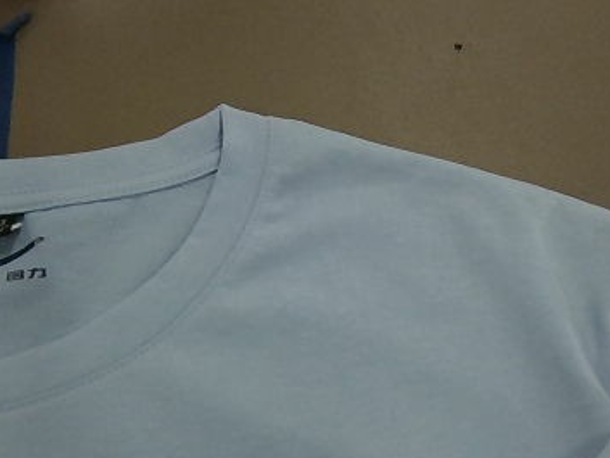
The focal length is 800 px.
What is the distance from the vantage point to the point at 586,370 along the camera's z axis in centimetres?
26.6

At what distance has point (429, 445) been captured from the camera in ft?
0.823

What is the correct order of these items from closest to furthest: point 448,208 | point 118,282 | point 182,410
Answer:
point 182,410, point 118,282, point 448,208

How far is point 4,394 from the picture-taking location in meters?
0.255

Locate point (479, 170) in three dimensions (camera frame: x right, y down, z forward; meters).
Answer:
(0.067, -0.022, 0.306)

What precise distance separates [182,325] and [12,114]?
113 millimetres

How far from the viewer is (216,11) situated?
34.3 centimetres

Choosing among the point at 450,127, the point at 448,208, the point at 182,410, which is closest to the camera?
the point at 182,410

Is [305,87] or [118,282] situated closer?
[118,282]

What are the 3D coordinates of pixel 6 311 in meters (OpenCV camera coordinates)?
(-0.100, 0.028, 0.269)

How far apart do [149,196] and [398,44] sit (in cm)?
12.4

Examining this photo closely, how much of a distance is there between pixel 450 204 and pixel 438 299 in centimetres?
4.0

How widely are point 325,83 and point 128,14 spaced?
0.089 m

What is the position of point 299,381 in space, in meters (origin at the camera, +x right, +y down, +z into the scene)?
(-0.002, 0.050, 0.260)

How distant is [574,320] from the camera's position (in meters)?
0.275

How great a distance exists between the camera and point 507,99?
1.066 ft

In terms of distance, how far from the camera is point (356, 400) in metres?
0.258

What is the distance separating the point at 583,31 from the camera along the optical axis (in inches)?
13.59

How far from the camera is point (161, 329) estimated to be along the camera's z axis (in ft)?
0.880

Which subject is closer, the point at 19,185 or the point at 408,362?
the point at 408,362

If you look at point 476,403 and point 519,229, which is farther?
point 519,229

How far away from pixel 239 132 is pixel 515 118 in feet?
0.362
